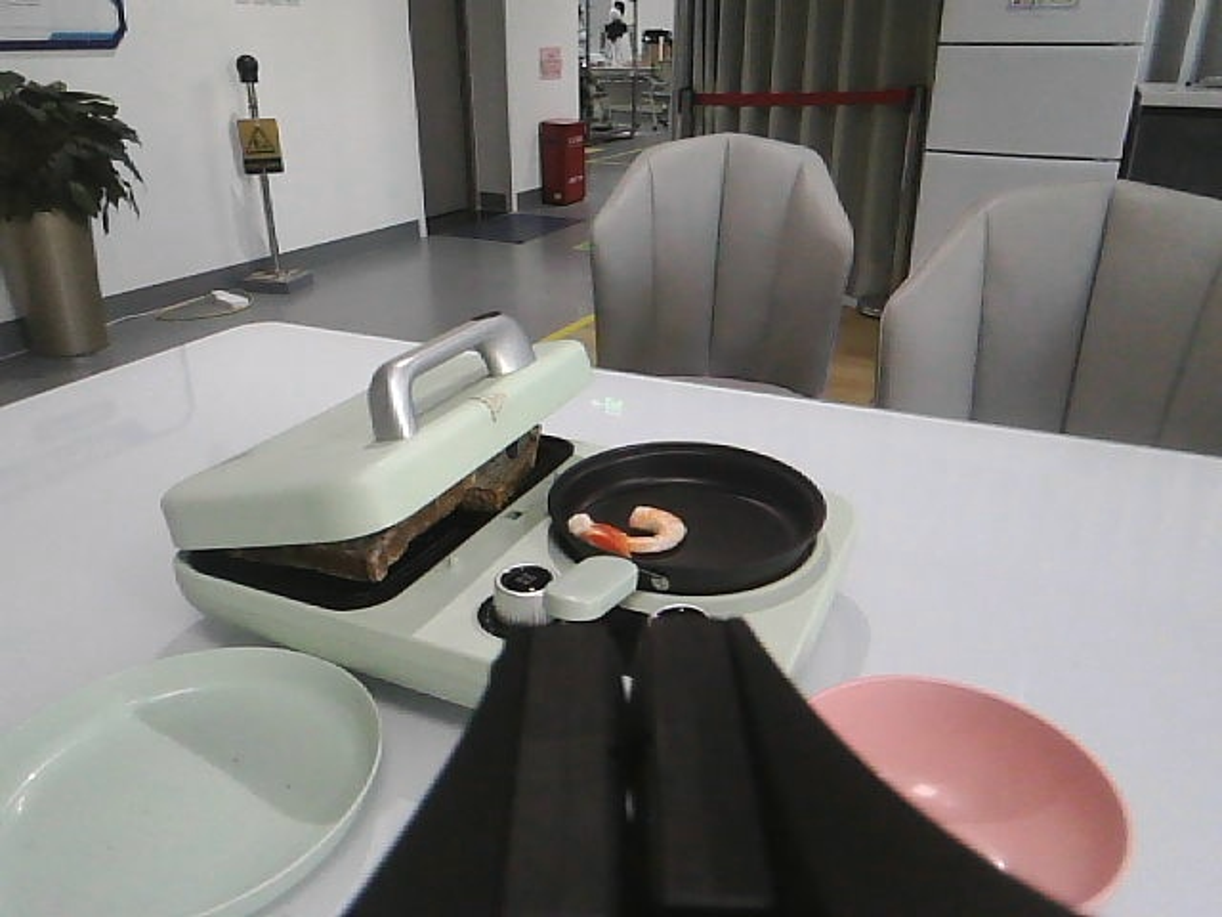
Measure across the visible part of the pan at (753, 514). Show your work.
Actual size: about 15.6 cm
Edges: (548, 508), (820, 528)
Apparent size = sqrt((820 - 548)^2 + (528 - 508)^2) = 273 px
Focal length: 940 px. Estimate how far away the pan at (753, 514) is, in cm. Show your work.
Distance from the camera = focal length * actual size / apparent size = 940 * 15.6 / 273 = 53.7 cm
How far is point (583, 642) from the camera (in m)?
0.104
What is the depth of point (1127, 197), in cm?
121.4
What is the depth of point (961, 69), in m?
2.910
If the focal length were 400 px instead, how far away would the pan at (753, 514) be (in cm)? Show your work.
Distance from the camera = focal length * actual size / apparent size = 400 * 15.6 / 273 = 22.9 cm
